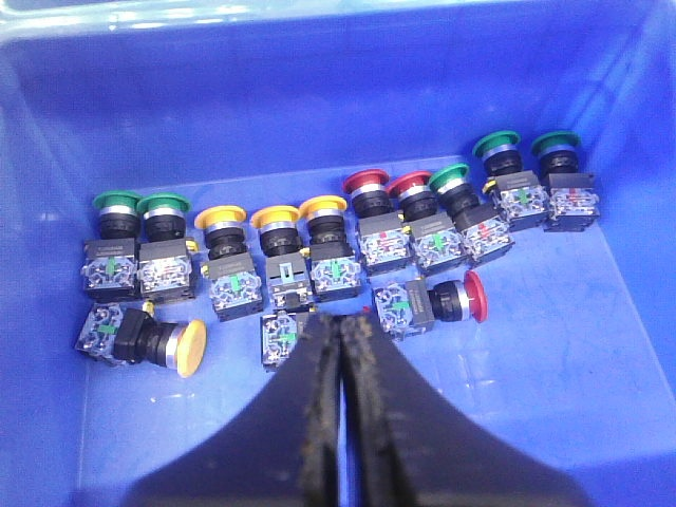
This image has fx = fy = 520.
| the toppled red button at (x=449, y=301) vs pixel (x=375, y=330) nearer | pixel (x=375, y=330) |
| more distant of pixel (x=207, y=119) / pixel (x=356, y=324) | pixel (x=207, y=119) |
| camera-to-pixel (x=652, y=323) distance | 37.4 centimeters |
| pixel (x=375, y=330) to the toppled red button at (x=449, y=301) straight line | 27.1 centimeters |
